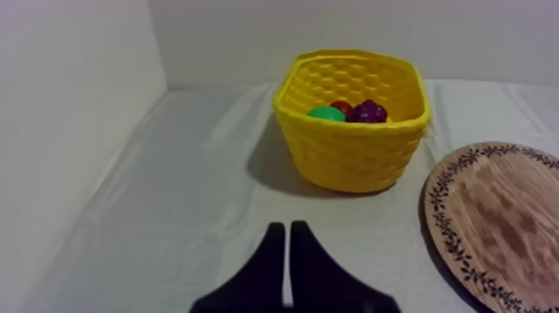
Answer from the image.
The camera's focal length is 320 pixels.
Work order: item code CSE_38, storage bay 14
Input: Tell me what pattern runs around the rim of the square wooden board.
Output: The wooden board is round, not square, and a dark leafy vine pattern runs around its rim.
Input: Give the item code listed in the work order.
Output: CSE_38
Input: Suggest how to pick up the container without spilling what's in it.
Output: Grip its rim and keep it upright.
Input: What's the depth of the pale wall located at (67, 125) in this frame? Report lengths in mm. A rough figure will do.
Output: Somewhere near 417mm.
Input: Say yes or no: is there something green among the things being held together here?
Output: Yes, something green is there.
